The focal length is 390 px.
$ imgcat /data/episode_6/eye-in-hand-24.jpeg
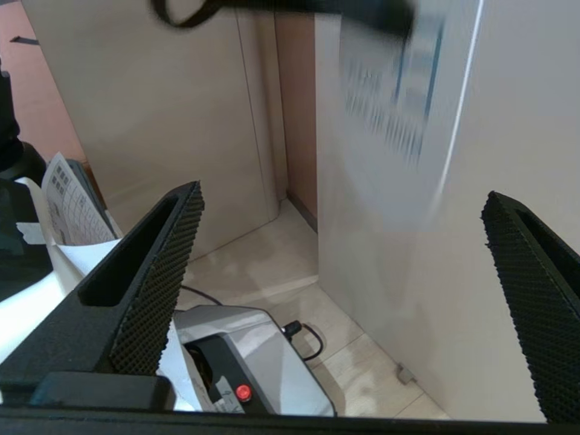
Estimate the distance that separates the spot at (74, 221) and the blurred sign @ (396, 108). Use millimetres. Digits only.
375
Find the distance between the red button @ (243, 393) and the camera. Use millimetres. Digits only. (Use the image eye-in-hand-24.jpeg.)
671
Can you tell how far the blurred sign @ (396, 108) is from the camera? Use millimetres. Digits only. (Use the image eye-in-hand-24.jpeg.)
475
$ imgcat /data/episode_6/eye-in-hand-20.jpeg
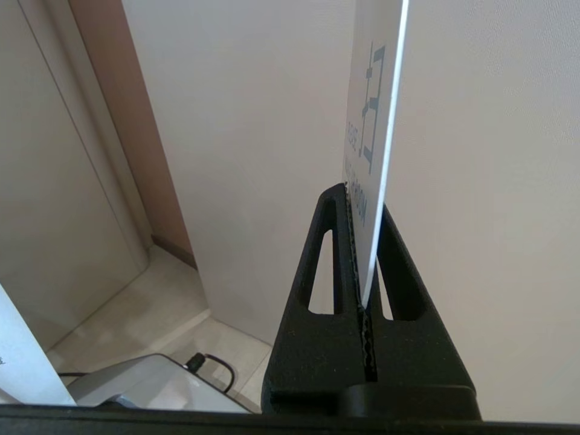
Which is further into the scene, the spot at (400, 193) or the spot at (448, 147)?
spot at (400, 193)
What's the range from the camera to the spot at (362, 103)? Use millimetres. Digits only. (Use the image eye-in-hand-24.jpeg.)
523
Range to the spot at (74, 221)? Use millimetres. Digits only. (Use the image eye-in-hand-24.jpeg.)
371
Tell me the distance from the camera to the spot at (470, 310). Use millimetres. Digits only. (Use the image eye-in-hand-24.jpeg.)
568
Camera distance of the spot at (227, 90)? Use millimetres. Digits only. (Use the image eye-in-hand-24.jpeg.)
862
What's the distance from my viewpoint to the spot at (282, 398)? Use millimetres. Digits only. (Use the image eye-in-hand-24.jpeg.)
673
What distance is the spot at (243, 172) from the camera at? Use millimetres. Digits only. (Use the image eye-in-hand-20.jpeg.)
593
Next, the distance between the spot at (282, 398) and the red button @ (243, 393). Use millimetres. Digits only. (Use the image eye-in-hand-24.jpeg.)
67
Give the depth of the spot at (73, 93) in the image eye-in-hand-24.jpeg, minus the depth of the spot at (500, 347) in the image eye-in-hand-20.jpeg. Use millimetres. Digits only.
123
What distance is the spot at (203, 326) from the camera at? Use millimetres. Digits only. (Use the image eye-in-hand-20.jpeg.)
976
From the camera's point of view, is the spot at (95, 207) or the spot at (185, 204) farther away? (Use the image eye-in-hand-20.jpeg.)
spot at (95, 207)
